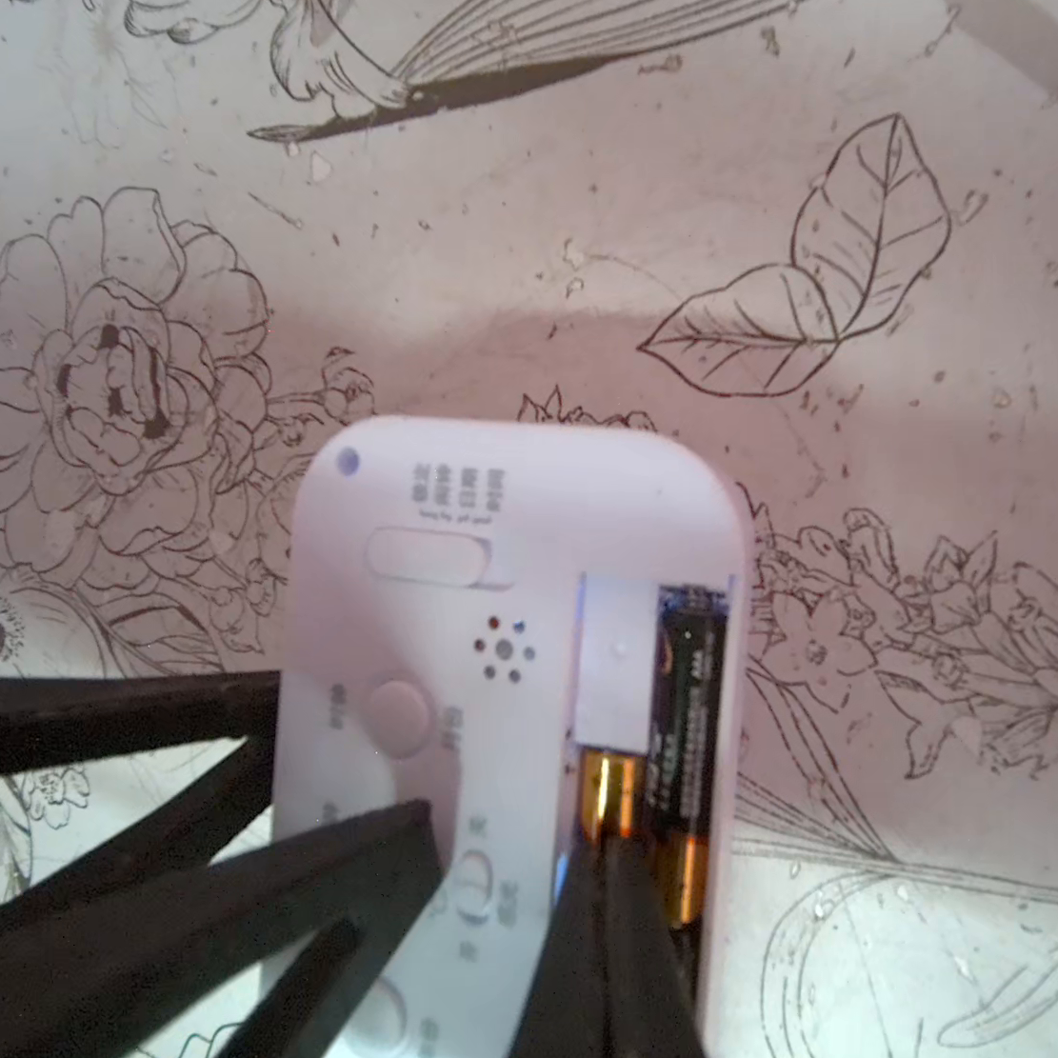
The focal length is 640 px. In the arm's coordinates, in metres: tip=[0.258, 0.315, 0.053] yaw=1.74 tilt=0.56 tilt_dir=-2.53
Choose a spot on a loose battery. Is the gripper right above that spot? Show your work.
Loose battery: at (608, 783)
Where the gripper would land: (659, 777)
Error right in the image ≈ -0.001 m
Error up in the image ≈ 0.013 m
Image right, in the arm's axes = (cos(yaw), sin(yaw)) = (cos(1.74), sin(1.74)) = (-0.168, 0.986)
Image up, in the arm's axes = (-sin(yaw), cos(yaw)) = (-0.986, -0.168)
Move = error right × image right + error up × image up = -0.001 × (-0.168, 0.986) + 0.013 × (-0.986, -0.168) = (-0.013, -0.003) m
Goal = tip + move = (0.258, 0.315) + (-0.013, -0.003) = (0.245, 0.312) m
Length of the move = √((-0.013)² + (-0.003)²) = 0.013 m
Lined up (within 0.02 m)? 0.013 < 0.02, so yes
